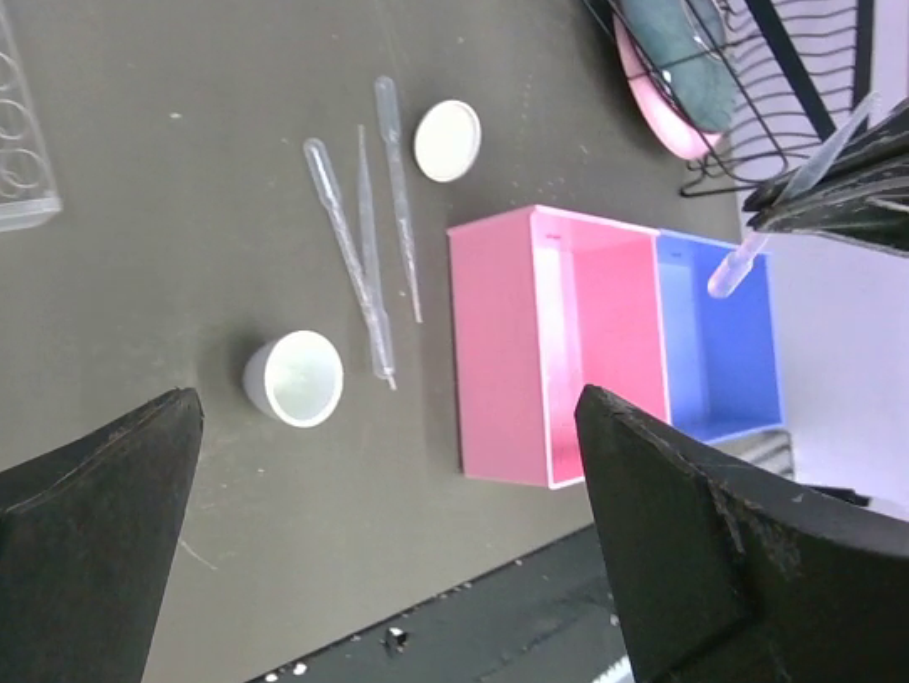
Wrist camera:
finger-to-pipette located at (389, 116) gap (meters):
0.306
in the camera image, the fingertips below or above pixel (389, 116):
below
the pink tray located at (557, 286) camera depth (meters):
0.516
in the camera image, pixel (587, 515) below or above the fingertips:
below
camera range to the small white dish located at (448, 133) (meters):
0.435
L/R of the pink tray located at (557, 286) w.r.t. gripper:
right
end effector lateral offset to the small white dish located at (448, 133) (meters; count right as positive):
0.041
